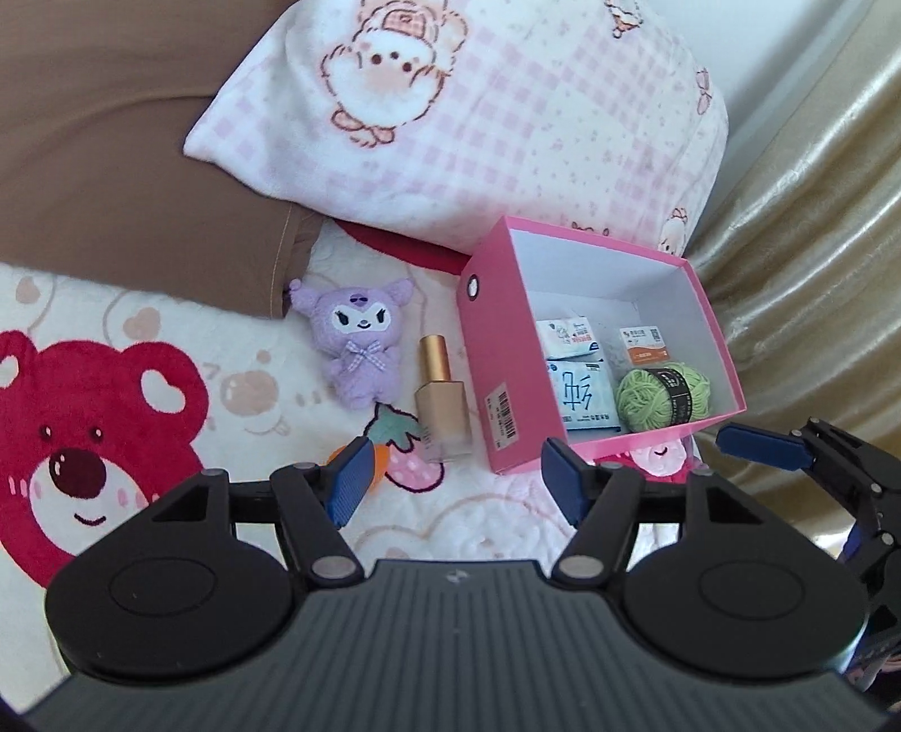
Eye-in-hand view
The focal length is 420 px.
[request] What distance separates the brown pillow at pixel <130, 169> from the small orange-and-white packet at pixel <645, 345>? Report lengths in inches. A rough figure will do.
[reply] ~22 inches.
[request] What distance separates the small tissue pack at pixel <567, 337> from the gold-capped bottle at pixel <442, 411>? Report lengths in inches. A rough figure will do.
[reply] ~7 inches.
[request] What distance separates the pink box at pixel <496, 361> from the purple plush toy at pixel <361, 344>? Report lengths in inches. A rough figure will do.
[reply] ~4 inches.
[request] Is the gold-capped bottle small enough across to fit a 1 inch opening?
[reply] Nope.
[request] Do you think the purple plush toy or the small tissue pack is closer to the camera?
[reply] The purple plush toy.
